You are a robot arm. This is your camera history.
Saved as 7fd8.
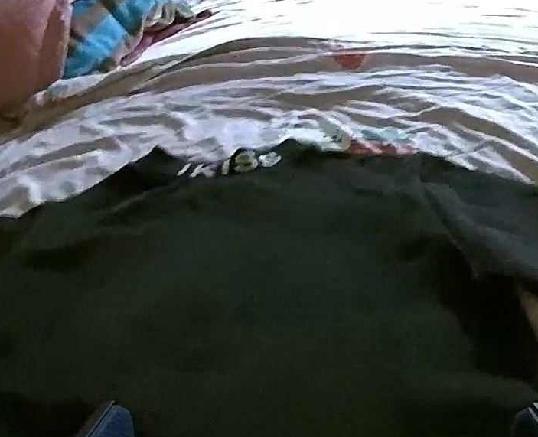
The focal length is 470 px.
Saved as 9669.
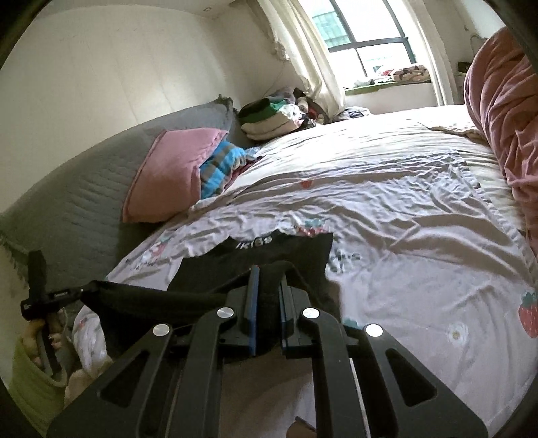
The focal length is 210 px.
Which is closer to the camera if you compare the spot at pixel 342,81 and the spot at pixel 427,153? the spot at pixel 427,153
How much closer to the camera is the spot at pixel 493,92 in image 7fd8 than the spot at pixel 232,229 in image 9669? 14.1 cm
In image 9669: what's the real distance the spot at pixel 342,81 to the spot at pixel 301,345 289.0 cm
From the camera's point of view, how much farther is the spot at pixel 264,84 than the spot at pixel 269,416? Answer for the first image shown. 39.1 cm
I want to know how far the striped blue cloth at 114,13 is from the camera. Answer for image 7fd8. 81.8 cm
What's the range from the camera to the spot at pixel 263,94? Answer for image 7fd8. 57.4 cm
